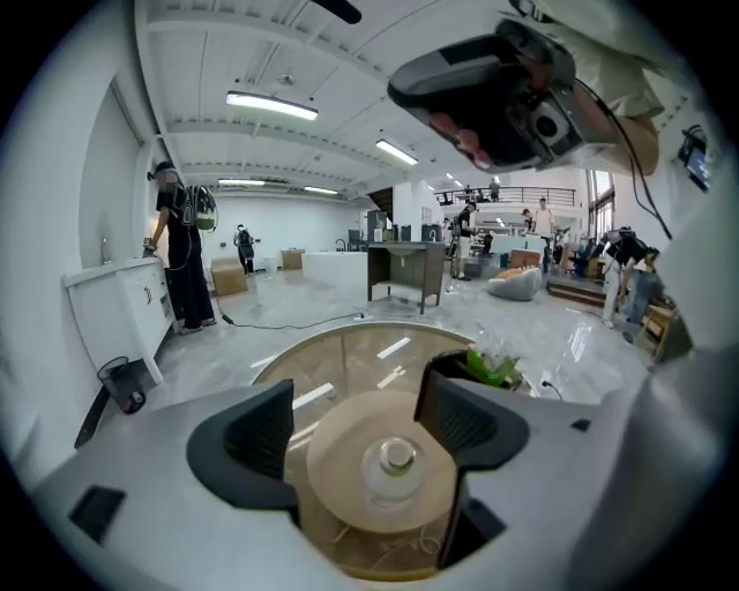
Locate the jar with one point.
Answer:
(392, 468)

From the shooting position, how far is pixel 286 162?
3.73 m

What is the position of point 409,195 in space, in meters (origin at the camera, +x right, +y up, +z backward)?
(1.342, 3.409, -5.384)

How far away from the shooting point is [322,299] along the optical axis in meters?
2.54

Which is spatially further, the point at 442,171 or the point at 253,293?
the point at 442,171

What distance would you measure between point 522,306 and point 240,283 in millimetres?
4943

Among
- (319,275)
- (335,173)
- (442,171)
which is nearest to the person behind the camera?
(319,275)

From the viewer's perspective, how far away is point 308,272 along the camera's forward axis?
4.01m

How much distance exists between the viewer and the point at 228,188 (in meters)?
4.00

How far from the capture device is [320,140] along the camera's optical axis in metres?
2.93

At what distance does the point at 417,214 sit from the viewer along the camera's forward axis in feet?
17.05

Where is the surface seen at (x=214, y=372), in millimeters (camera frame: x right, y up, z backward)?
(-1086, -537, -918)

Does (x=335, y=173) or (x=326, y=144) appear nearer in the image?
(x=326, y=144)

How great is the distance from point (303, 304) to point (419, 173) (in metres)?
5.12

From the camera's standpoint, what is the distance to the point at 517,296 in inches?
89.82

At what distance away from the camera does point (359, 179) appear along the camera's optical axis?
17.351 feet

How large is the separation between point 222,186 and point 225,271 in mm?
3500

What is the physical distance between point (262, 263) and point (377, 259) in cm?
520.9
